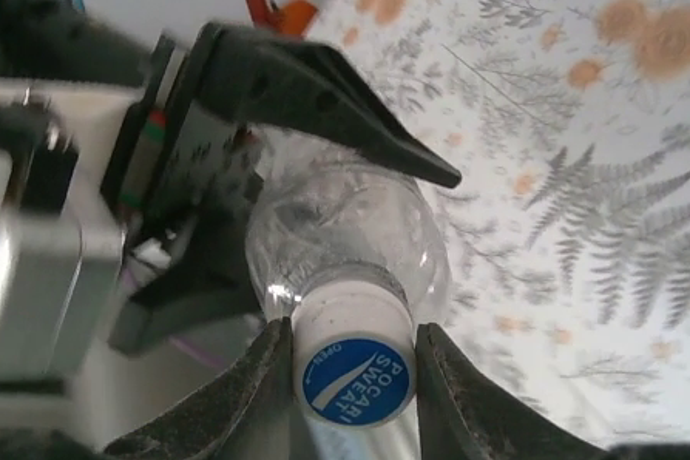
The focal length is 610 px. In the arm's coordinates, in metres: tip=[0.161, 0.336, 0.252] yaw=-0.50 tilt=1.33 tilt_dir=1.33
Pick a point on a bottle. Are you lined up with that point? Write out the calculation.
Bottle: pixel (371, 240)
Going straight down, the gripper lands at: (358, 331)
Error right in the image ≈ -0.020 m, ignoring height (the point only appears right of the landing spot because of the viewpoint)
Error up in the image ≈ 0.037 m
Image right, in the arm's axes = (cos(yaw), sin(yaw)) = (cos(-0.50), sin(-0.50)) = (0.878, -0.479)
Image up, in the arm's axes = (-sin(yaw), cos(yaw)) = (0.479, 0.878)
Move = error right × image right + error up × image up = -0.020 × (0.878, -0.479) + 0.037 × (0.479, 0.878) = (0.000, 0.042) m
New position = tip + move = (0.161, 0.336) + (0.000, 0.042) = (0.161, 0.378) m
Length of the move = √(0.000² + 0.042²) = 0.042 m
Lined up (within 0.02 m)? 0.042 ≥ 0.02, so no
